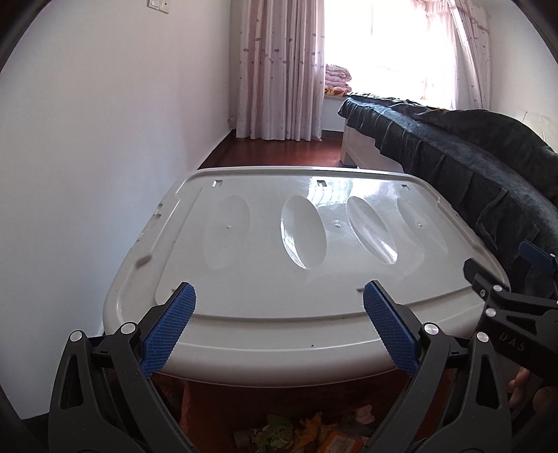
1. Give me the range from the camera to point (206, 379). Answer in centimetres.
Roughly 16 centimetres.
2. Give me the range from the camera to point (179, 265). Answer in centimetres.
Roughly 26 centimetres.
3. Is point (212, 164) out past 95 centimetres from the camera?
Yes.
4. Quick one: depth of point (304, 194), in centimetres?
Roughly 42 centimetres.
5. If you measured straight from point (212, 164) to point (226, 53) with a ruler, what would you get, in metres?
Roughly 1.06 metres.
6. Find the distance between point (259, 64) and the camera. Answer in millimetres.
Roughly 1471 millimetres.
